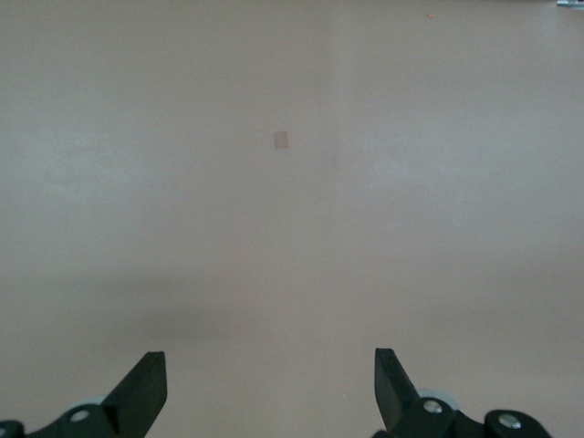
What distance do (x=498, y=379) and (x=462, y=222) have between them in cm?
29.8

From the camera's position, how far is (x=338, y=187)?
0.620 metres

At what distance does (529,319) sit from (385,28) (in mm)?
580

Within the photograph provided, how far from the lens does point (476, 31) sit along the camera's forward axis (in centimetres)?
60.9

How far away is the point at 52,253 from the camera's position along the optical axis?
0.615m

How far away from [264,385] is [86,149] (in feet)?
1.709

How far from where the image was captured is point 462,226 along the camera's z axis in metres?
0.627

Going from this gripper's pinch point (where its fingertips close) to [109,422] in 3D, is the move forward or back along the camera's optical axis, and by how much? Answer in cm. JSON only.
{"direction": "back", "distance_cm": 6.0}

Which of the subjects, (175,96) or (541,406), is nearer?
(175,96)

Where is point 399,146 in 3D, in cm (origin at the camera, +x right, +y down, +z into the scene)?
(18.3, -13.4, 61.8)

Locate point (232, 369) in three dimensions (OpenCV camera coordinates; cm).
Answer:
(-11.2, 26.2, 63.2)

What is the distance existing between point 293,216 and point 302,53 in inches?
11.10

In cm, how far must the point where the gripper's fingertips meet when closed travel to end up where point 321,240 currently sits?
46.5

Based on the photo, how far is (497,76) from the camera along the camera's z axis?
61.4 centimetres

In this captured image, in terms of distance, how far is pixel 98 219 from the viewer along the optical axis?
615 millimetres

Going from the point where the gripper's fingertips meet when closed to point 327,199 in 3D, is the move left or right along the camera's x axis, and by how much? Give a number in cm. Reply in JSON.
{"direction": "right", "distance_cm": 6.7}

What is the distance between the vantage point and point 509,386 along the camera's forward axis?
643 millimetres

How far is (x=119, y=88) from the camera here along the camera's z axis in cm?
60.3

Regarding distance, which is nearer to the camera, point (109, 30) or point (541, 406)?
point (109, 30)

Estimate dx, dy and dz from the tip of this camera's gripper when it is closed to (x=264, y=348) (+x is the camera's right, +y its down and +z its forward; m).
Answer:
(-0.045, 0.162, 0.467)

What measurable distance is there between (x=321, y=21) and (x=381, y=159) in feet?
0.846

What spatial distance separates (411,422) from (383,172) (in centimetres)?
55.4

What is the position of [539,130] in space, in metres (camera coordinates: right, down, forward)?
(0.433, -0.163, 0.620)

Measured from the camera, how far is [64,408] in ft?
2.063
